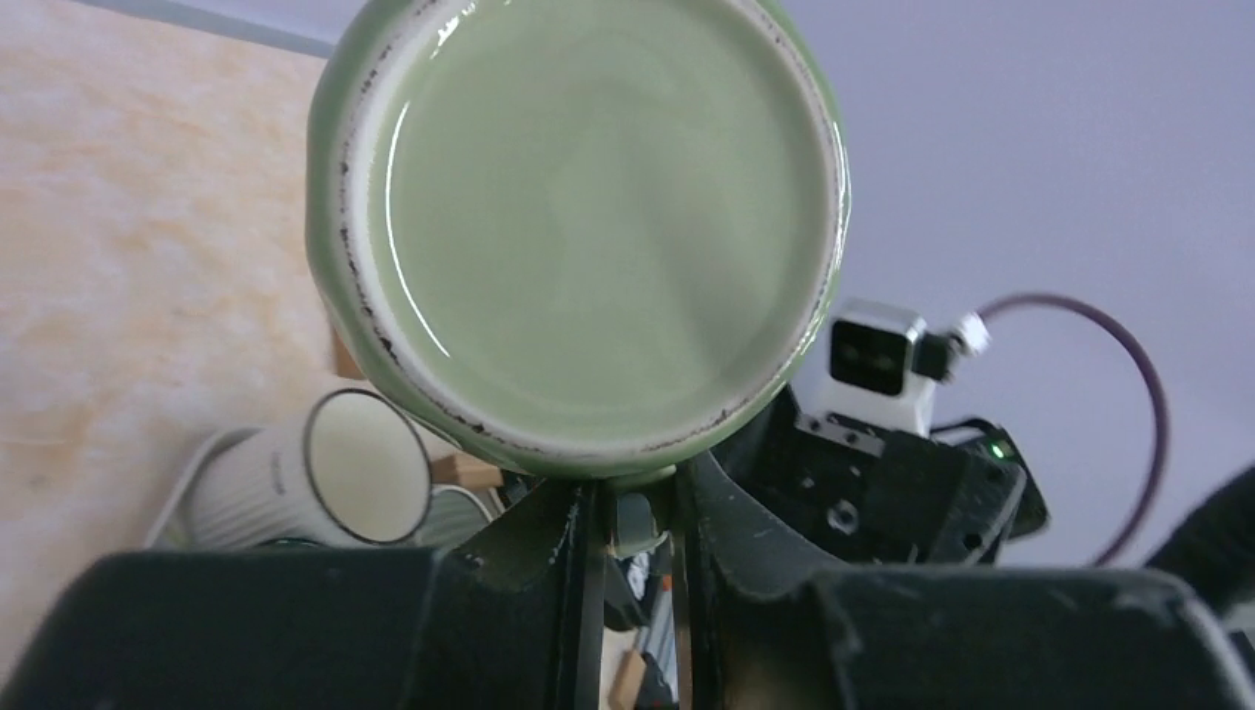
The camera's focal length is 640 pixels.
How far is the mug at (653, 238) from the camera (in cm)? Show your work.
True size ≈ 7.5 cm
Edges: (307, 238), (844, 238)
Size in pixels = 844 - 307 = 537 px
Depth = focal length * true size / size in pixels = 640 * 7.5 / 537 = 8.9 cm
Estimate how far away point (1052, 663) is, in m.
0.03
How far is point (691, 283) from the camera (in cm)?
9.4
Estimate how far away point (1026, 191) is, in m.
0.72
